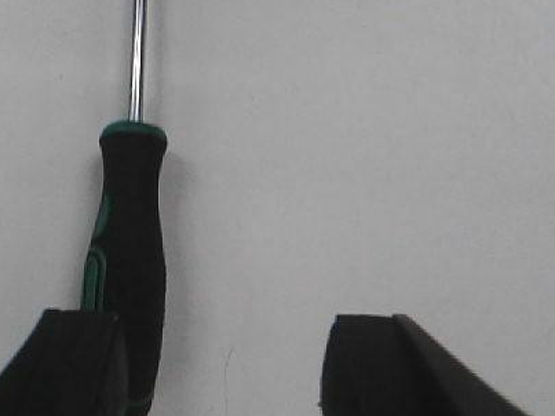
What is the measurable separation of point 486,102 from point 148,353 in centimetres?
16.6

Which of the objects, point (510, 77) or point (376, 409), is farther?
point (510, 77)

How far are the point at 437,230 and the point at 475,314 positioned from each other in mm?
34

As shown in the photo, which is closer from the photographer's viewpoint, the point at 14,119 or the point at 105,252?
the point at 105,252

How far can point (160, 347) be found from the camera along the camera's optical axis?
25.2 cm

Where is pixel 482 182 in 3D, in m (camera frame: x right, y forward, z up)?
(0.081, 0.277, 0.010)

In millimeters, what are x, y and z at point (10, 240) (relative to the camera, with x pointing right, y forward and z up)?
(-105, 263, -13)

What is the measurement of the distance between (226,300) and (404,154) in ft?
0.30

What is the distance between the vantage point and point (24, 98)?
27.4 cm

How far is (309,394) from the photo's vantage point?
0.26m

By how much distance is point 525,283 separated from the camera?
27.0 cm

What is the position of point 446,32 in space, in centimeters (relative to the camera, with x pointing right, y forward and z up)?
(7.0, 28.7, 7.3)

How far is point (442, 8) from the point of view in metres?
0.29

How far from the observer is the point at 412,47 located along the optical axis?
0.28 m

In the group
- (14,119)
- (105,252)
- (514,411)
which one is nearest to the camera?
(514,411)

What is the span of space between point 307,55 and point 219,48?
0.04m

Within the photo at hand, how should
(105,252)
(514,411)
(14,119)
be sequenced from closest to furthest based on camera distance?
(514,411)
(105,252)
(14,119)

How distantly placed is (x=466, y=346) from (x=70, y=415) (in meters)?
0.21

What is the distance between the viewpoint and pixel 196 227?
0.880 feet

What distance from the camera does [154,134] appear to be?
0.26m

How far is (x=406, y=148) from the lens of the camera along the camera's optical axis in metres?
0.28

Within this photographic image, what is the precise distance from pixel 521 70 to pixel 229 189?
12.9 centimetres

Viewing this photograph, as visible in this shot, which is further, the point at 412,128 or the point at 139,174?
the point at 412,128
